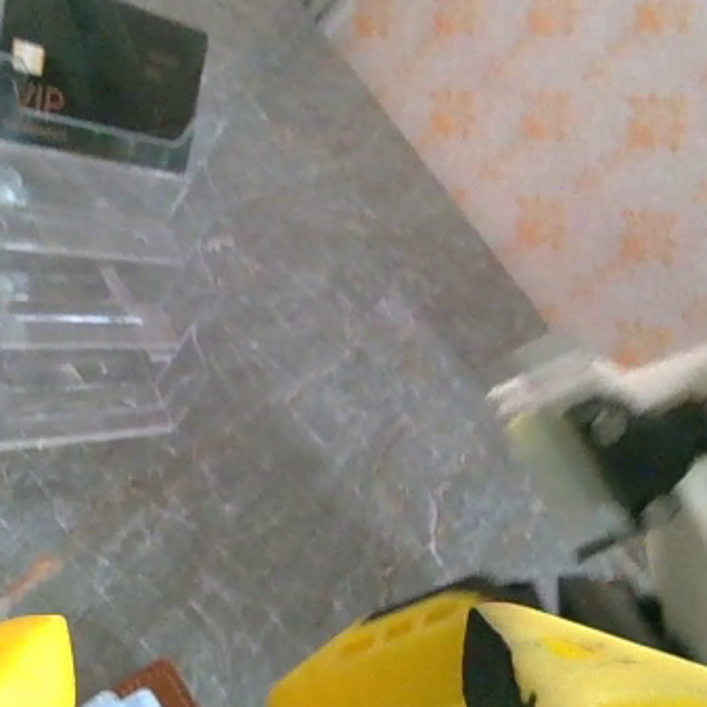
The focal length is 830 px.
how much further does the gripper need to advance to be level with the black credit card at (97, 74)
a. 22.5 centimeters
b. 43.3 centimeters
a. 22.5 centimeters
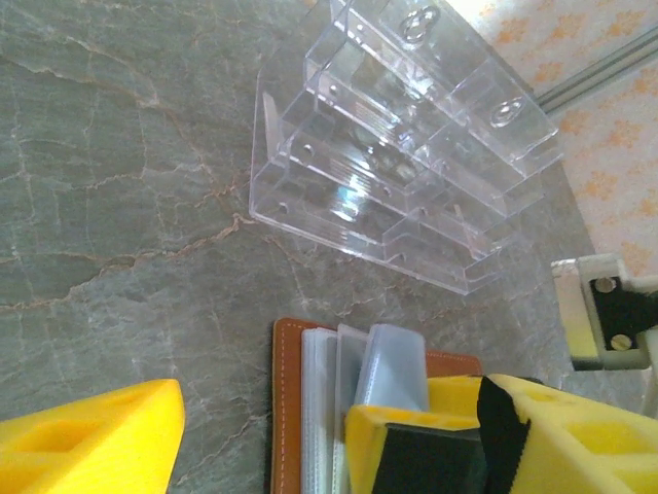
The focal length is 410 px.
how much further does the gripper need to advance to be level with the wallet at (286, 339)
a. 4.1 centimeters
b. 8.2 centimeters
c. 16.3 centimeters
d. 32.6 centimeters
b. 8.2 centimeters
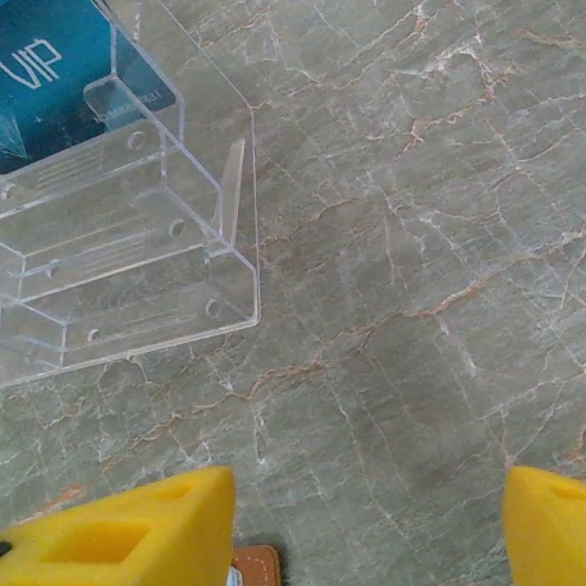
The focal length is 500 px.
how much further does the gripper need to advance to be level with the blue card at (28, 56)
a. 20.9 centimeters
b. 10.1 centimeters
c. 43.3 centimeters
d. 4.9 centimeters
b. 10.1 centimeters
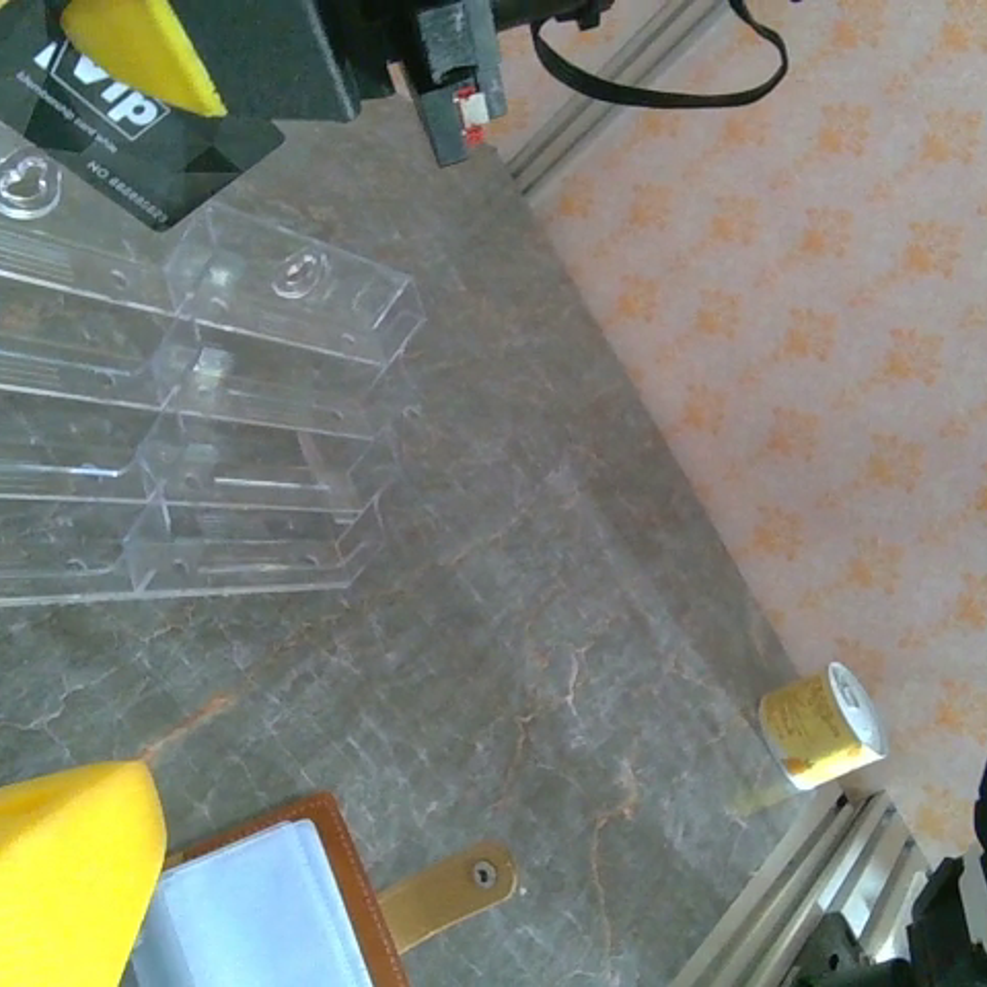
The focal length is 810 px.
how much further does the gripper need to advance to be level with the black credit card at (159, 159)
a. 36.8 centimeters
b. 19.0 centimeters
b. 19.0 centimeters
